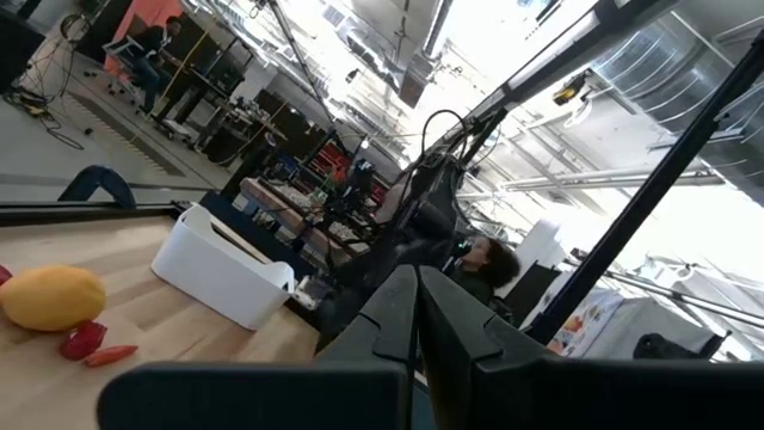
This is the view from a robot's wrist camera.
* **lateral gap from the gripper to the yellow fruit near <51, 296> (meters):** 0.287 to the left
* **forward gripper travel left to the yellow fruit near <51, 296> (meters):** 0.179
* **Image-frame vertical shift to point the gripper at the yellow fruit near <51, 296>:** down
